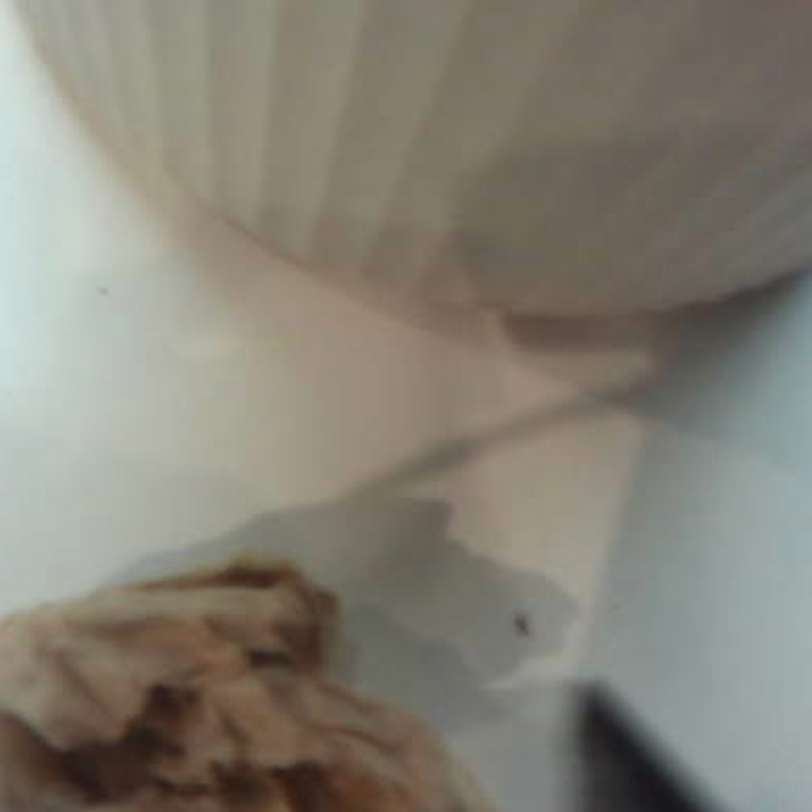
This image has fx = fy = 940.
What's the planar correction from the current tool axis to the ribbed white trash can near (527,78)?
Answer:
Right by 2.8 cm, up by 5.8 cm
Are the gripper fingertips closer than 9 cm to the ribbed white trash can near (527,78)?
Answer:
Yes
